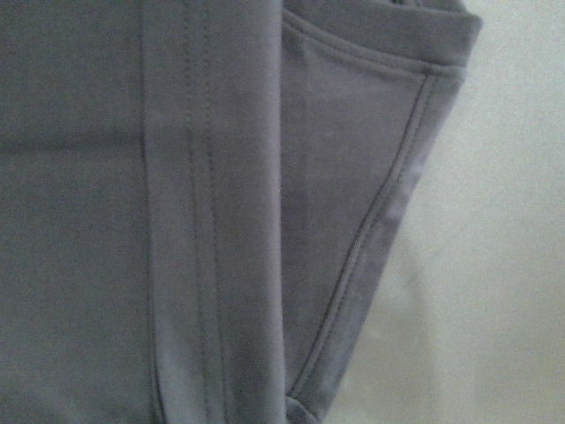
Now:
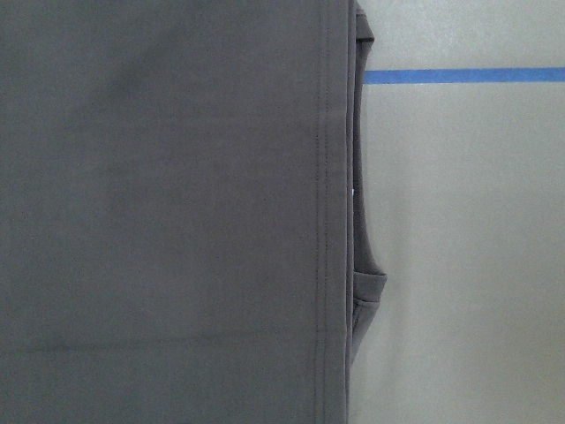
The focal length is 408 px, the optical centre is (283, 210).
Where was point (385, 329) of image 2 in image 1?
[469, 126]
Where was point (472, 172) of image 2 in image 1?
out of view
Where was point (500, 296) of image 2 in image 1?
out of view
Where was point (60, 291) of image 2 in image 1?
out of view
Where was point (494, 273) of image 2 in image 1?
out of view
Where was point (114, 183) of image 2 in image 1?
out of view
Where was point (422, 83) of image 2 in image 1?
out of view
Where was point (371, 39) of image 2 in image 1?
out of view
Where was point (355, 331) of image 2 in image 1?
[423, 125]
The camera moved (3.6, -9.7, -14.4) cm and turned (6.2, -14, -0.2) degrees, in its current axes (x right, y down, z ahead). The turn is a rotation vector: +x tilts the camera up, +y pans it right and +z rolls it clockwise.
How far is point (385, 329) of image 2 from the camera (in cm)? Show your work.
In image 1: (469, 126)
Lens distortion: small
With the camera's turn undone = (469, 126) rotated by (-6.2, 14, 0.2) degrees = (603, 163)
Shift in x = 603 − 385 = 218 px
Pixels from centre = 603 − 283 = 320 px
Depth = (focal length × move right − pixels from centre × move ahead) / shift = (408 × 3.6 − 320 × (-14.4)) / 218 = (1468.8 − (-4608)) / 218 = 6076.8 / 218 = 27.9 cm
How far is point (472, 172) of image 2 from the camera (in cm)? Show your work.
In image 1: out of view, so can't triangulate
Depth ≈ 28.1 cm
